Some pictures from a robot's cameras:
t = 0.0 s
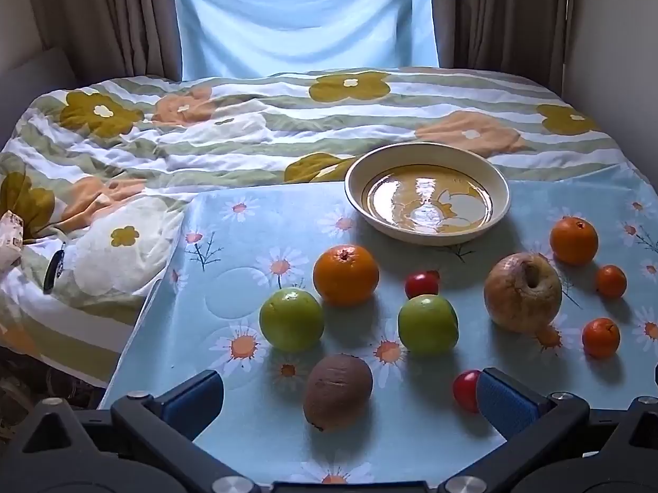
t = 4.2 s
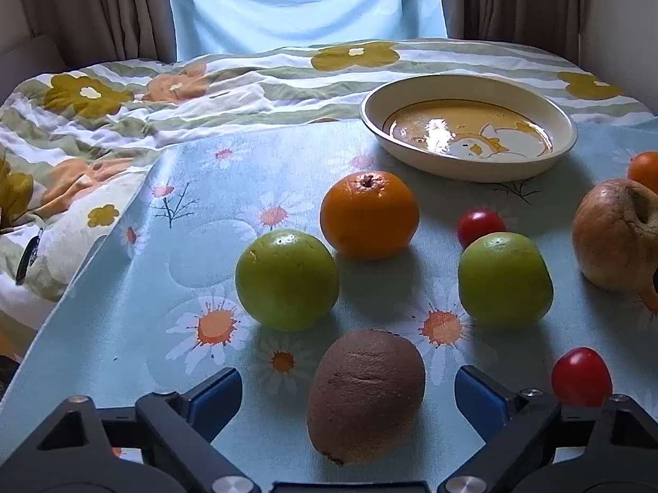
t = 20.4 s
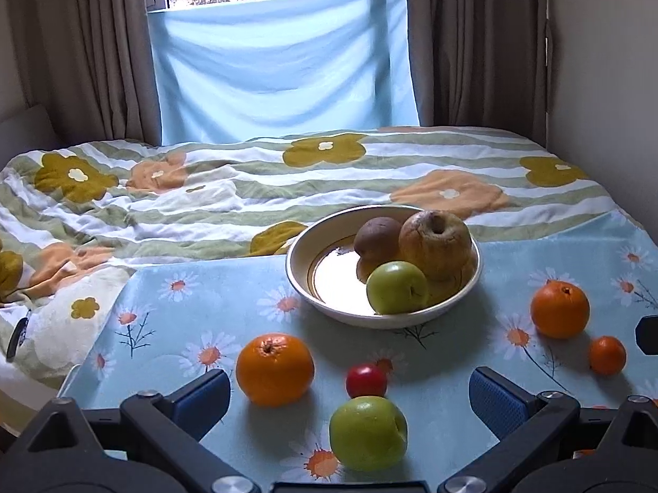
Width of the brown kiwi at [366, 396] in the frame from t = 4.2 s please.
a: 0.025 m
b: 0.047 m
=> b
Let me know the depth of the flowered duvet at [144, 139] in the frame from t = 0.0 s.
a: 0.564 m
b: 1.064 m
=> b
